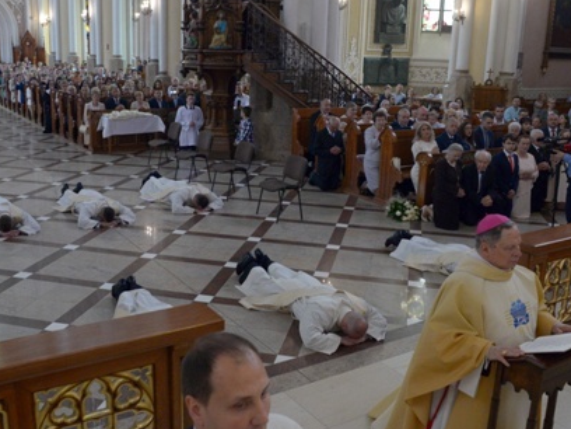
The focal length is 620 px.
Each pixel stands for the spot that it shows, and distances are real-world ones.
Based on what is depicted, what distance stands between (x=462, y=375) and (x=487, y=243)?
63 centimetres

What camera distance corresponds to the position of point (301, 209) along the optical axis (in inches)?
362

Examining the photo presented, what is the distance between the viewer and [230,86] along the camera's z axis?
13175 millimetres

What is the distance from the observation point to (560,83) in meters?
17.5

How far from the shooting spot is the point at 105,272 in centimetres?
655

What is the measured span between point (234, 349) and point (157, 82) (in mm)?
15594

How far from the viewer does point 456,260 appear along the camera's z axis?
6716 mm

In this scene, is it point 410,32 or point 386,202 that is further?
point 410,32

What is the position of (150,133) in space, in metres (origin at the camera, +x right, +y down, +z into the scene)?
(-3.10, -1.85, 14.12)

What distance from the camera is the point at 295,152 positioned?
11.6 m

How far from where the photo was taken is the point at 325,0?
14.5 m

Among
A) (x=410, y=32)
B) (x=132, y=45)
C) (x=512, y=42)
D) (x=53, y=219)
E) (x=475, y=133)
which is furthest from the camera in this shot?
(x=132, y=45)

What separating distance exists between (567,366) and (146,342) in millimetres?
1833

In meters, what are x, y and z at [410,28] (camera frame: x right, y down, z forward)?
(4.19, -6.23, 20.91)

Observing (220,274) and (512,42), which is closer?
(220,274)

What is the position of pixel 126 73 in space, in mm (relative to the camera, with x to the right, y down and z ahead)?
(-5821, -5155, 22446)

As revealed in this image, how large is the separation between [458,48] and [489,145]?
6.89 m

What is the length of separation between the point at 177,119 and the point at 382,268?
25.4 ft

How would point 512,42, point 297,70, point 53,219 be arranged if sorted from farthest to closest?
point 512,42
point 297,70
point 53,219

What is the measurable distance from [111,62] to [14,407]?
75.3 feet

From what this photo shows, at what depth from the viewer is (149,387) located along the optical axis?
8.66 ft

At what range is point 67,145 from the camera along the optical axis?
1435 cm
